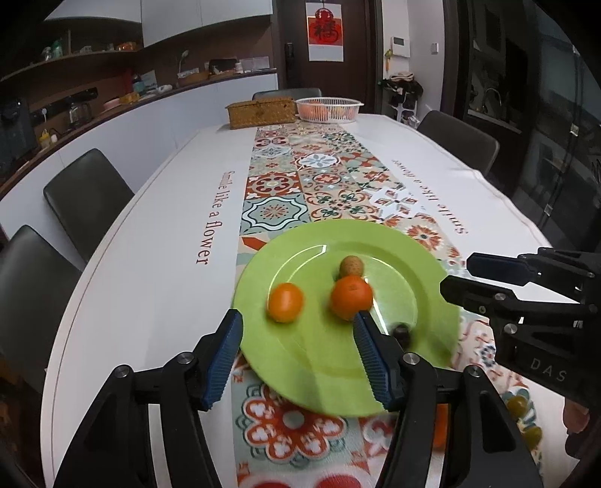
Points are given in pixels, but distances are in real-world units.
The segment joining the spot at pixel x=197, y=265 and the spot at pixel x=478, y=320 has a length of 0.337 m.
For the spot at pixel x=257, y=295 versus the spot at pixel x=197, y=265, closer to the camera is the spot at pixel x=257, y=295.
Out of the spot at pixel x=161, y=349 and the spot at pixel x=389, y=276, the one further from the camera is the spot at pixel x=389, y=276.
